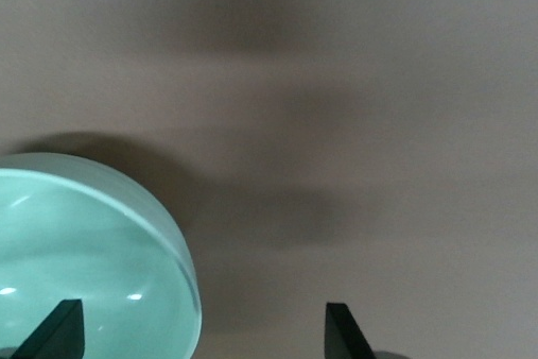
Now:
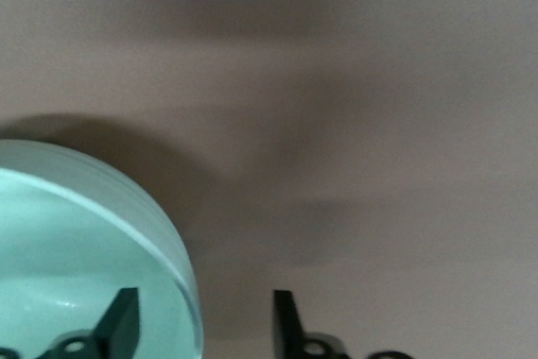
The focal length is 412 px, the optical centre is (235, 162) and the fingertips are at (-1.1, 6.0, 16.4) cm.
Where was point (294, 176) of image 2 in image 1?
[287, 178]
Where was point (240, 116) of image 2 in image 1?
[238, 129]
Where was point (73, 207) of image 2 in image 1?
[91, 203]
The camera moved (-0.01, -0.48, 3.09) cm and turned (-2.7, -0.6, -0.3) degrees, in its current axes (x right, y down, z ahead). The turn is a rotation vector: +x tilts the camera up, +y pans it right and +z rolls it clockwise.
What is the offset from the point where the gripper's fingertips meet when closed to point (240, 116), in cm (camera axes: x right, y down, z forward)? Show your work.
In image 1: (238, 129)
Lens distortion: small
Corrected for the turn = (238, 129) rotated by (2.7, 0.6, 0.3) degrees = (243, 109)
Parallax in y = 109 - 116 = -7 px, too small to triangulate
Depth by eye ≈ 16.2 cm
Right of the camera = (x - centre x) × depth / focal length = (240 - 235) × 16.2 / 412 = 0.2 cm
Down from the camera = (y - centre y) × depth / focal length = (116 - 162) × 16.2 / 412 = -1.8 cm
From the fingertips = (right, down, depth) - fingertips = (0.2, -1.8, 16.2) - (-1.1, 6.0, 16.4) = (1.3, -7.8, -0.2) cm
Would the fingertips close on that exact spot? no
